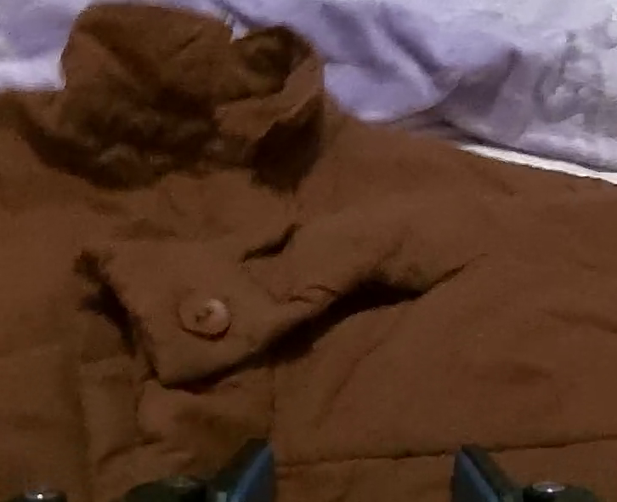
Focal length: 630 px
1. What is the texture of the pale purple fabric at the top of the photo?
Wrinkled, with soft folds
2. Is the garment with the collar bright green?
No, it's brown.
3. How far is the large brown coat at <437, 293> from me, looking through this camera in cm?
22.6
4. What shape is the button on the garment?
The button is round.
